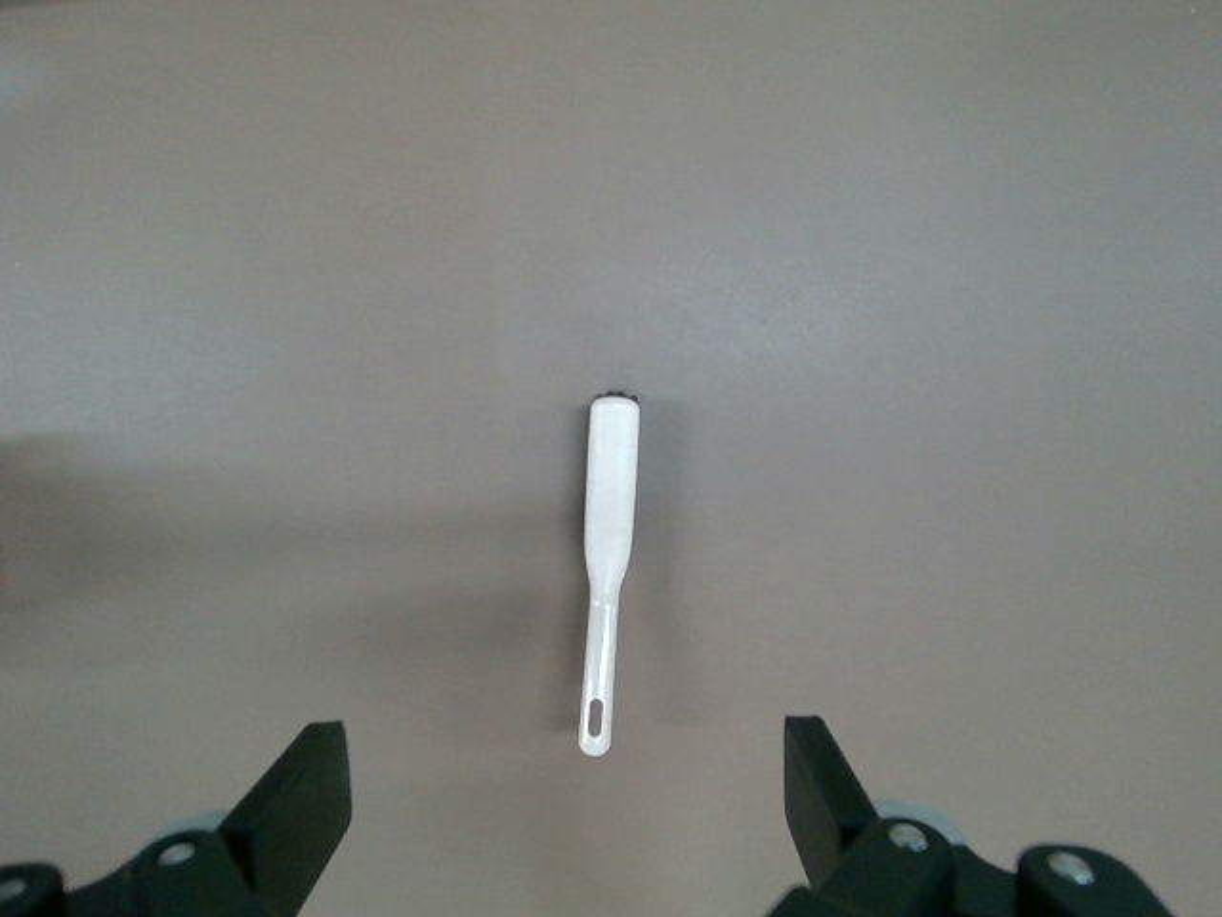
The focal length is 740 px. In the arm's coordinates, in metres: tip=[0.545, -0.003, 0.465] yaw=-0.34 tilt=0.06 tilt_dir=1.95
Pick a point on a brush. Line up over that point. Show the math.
Brush: pixel (611, 499)
Where the gripper would land: (618, 499)
Offset right in the picture: about -0.005 m
Offset up in the picture: about 0.000 m
Picture right, in the arm's axes = (cos(yaw), sin(yaw)) = (cos(-0.34), sin(-0.34)) = (0.943, -0.333)
Picture up, in the arm's axes = (-sin(yaw), cos(yaw)) = (0.333, 0.943)
Move = offset right * picture right + offset up * picture up = -0.005 * (0.943, -0.333) + 0.000 * (0.333, 0.943) = (-0.005, 0.002) m
Goal = tip + move = (0.545, -0.003) + (-0.005, 0.002) = (0.540, -0.001) m
Distance to move = sqrt((-0.005)^2 + 0.002^2) = 0.005 m
Lined up before the move (within 0.02 m)? 0.005 < 0.02, so yes
